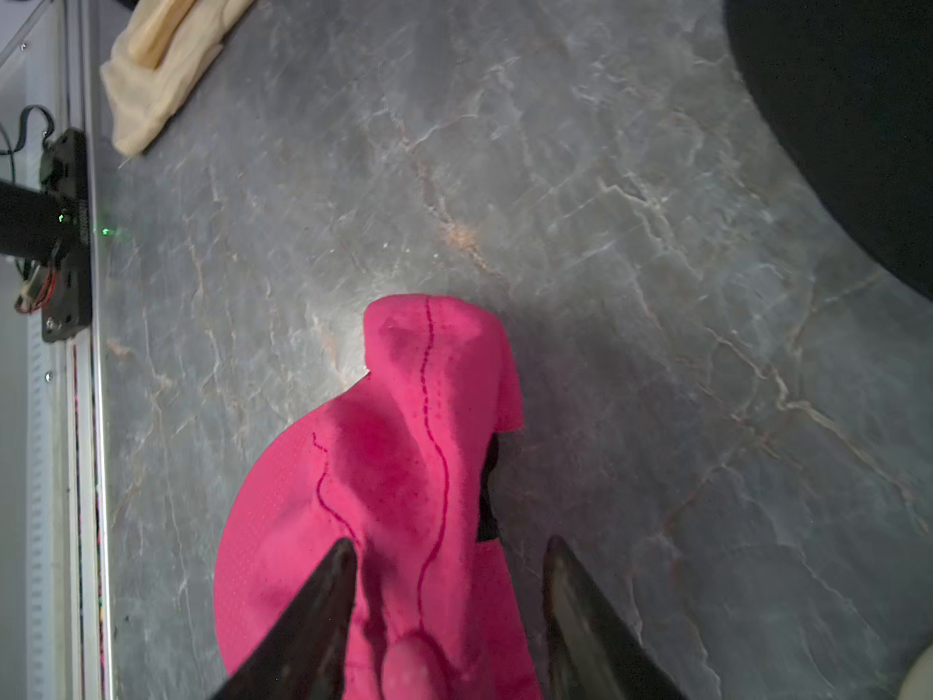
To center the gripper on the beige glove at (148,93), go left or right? Left
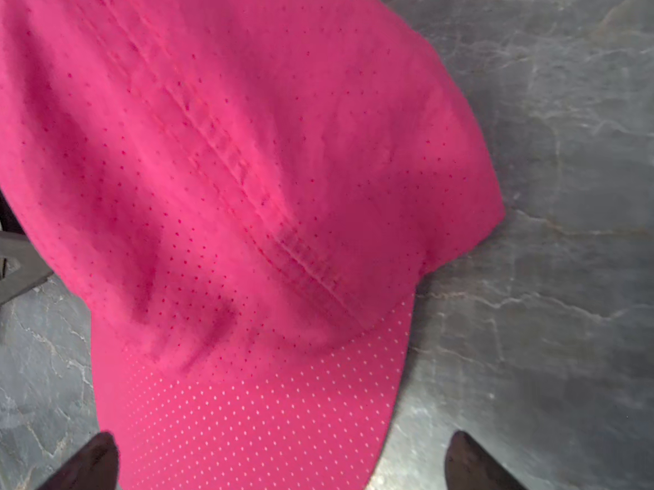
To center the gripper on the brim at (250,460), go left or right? Left
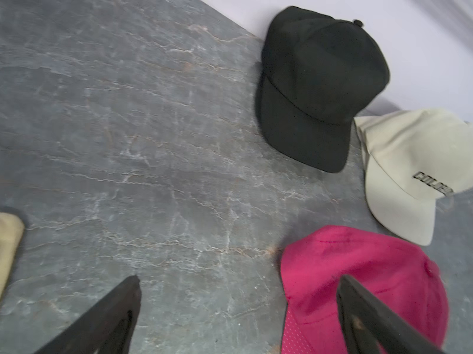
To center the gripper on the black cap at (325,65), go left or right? Right
